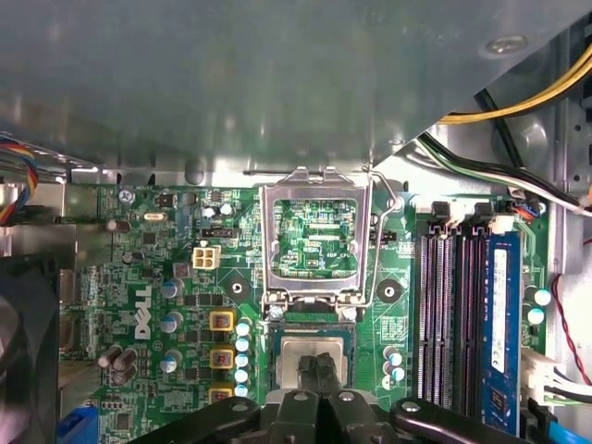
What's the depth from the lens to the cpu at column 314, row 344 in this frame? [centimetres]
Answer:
17.3 centimetres
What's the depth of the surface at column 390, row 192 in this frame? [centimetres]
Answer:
18.0 centimetres
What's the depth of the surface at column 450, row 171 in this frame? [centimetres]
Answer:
18.8 centimetres
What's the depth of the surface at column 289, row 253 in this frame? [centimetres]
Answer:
18.1 centimetres
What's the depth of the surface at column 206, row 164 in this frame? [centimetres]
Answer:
16.6 centimetres
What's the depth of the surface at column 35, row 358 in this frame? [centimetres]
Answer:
12.6 centimetres
